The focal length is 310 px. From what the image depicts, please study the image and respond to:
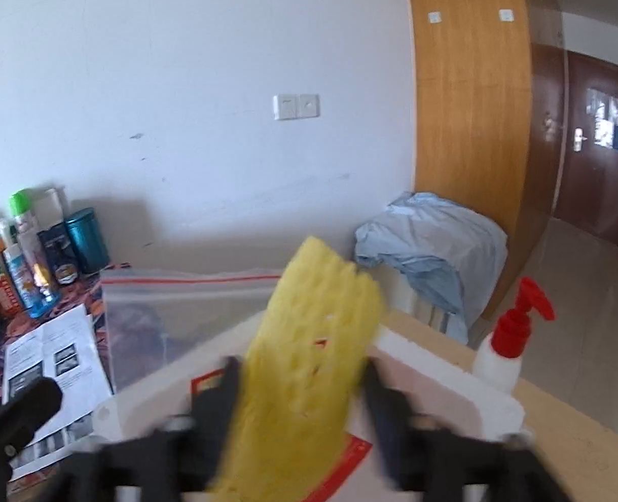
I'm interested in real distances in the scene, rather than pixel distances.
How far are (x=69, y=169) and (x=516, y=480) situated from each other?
34.55 inches

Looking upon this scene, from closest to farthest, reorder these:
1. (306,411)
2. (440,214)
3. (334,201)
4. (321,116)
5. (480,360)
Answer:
(306,411), (480,360), (321,116), (334,201), (440,214)

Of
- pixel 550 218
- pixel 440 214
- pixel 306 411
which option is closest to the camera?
pixel 306 411

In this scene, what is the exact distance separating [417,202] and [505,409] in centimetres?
148.2

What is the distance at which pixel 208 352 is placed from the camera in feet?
0.59

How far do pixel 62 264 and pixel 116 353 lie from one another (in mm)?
362

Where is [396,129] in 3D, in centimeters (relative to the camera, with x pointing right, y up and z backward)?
(41.2, 58.0, -135.4)

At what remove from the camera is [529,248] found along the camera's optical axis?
186.5 centimetres

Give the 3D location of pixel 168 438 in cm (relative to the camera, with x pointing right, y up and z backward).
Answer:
(-3.6, -4.7, -6.2)

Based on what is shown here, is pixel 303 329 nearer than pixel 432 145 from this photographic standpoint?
Yes

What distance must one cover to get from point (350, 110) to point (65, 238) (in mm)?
1063

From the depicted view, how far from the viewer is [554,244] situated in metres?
2.27

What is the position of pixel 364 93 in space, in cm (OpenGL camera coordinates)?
(22.7, 65.4, -114.9)

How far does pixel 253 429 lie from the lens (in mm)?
94

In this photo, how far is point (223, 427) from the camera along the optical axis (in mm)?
68

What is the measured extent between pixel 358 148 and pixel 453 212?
1.781 ft

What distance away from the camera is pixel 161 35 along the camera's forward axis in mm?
613

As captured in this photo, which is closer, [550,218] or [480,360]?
[480,360]

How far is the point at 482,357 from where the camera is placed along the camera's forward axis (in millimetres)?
187

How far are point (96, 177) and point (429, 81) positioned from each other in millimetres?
1446

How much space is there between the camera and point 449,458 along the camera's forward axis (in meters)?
0.06

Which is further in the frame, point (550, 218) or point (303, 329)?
point (550, 218)

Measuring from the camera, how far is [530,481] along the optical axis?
4.5 cm
